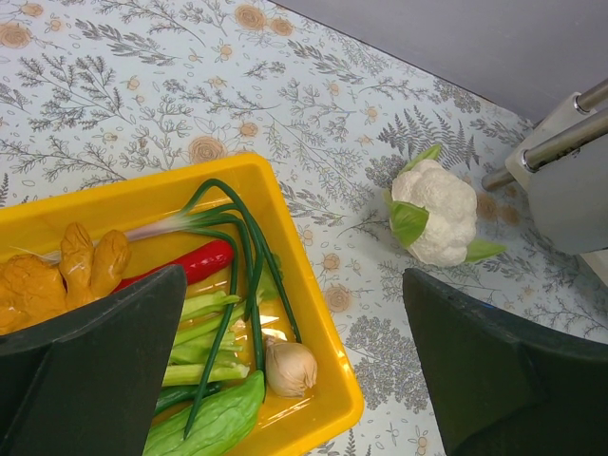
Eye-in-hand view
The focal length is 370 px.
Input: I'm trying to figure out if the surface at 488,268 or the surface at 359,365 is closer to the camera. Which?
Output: The surface at 359,365.
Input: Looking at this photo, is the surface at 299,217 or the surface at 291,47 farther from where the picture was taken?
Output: The surface at 291,47.
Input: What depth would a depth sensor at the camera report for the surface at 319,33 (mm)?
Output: ~491 millimetres.
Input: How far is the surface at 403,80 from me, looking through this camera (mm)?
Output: ~512 millimetres.
